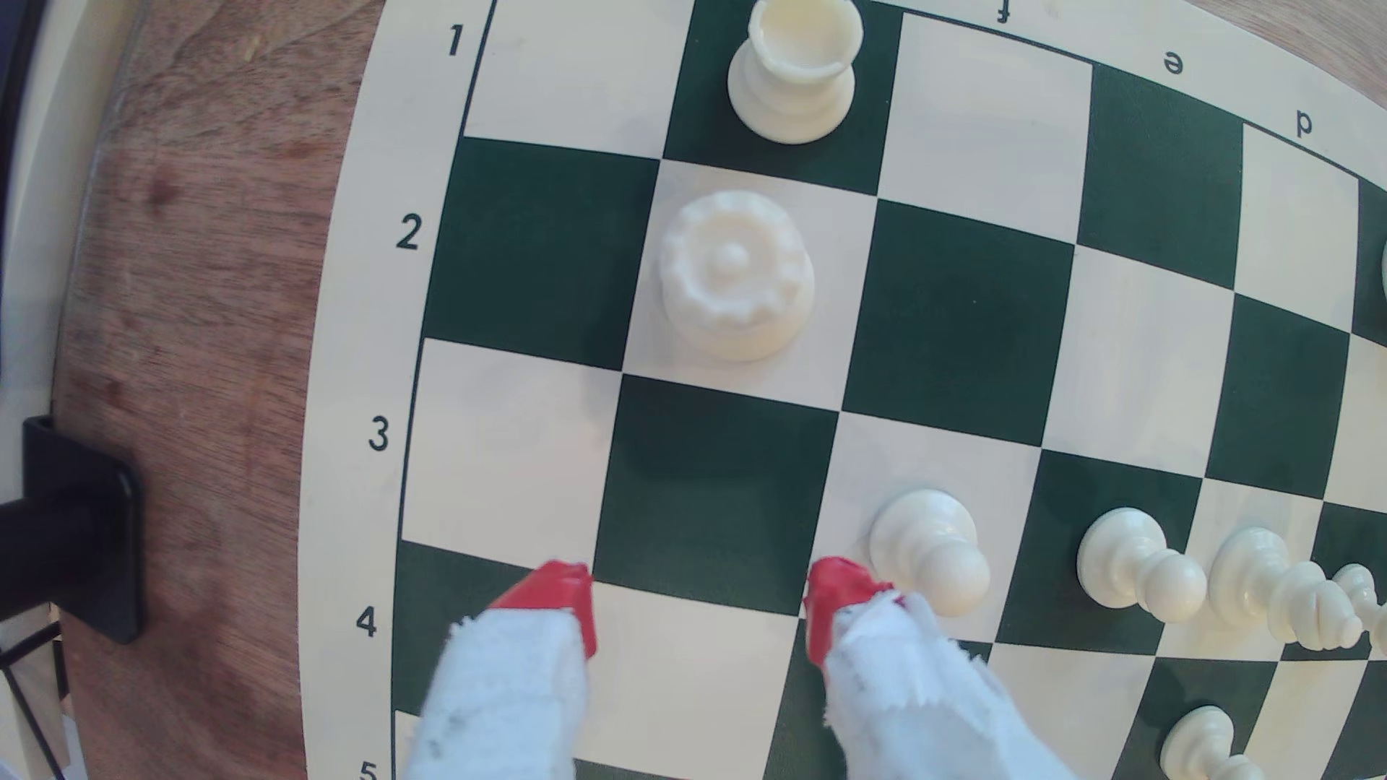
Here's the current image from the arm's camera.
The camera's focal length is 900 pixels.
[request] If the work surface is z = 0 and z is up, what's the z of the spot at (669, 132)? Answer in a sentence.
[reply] Its height is 0.0 inches.
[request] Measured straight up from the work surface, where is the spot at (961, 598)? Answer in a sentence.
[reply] It's 0.7 inches up.
